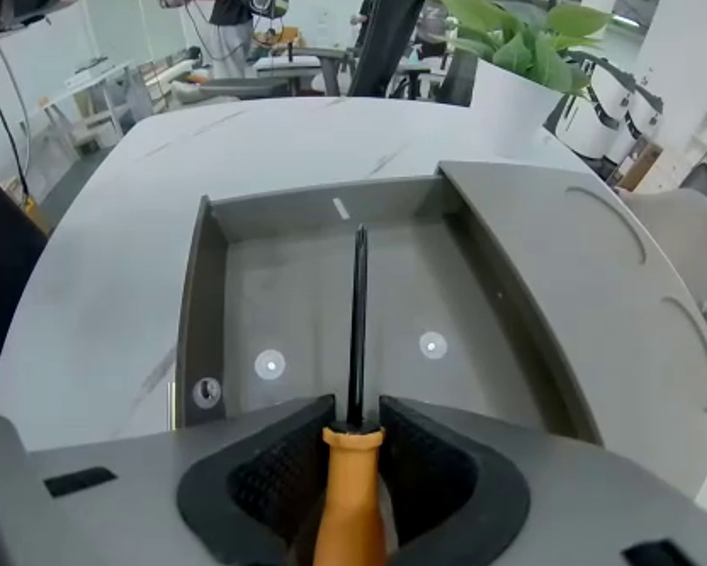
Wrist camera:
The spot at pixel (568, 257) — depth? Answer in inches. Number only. 5.1
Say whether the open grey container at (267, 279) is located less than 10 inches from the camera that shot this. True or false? true
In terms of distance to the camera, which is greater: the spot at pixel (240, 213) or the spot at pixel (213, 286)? spot at pixel (240, 213)
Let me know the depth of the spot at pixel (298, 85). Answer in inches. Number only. 73.7
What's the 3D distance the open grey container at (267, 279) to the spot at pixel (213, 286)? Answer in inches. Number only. 1.3
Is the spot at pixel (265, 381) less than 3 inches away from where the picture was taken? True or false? false
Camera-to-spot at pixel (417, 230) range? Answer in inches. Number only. 7.1
